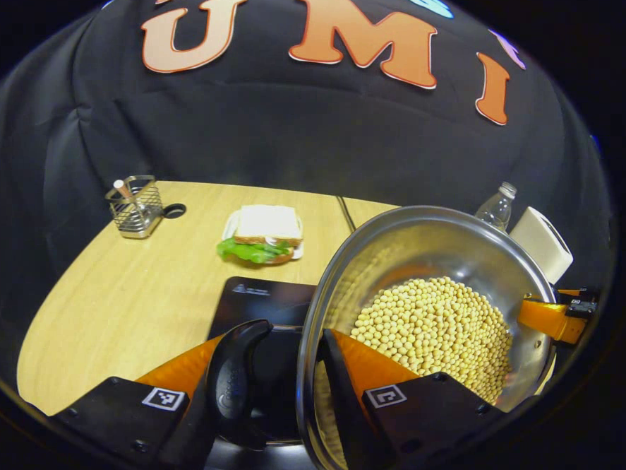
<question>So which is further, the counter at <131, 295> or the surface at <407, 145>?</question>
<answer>the surface at <407, 145></answer>
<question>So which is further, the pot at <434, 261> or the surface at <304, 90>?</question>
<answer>the surface at <304, 90></answer>
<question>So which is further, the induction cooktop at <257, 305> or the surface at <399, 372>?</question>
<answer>the induction cooktop at <257, 305></answer>
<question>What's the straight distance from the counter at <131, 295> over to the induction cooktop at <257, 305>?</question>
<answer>19.6 centimetres</answer>
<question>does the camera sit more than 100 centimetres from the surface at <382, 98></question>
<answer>no</answer>
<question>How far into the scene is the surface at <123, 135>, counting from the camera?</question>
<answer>42.6 centimetres</answer>
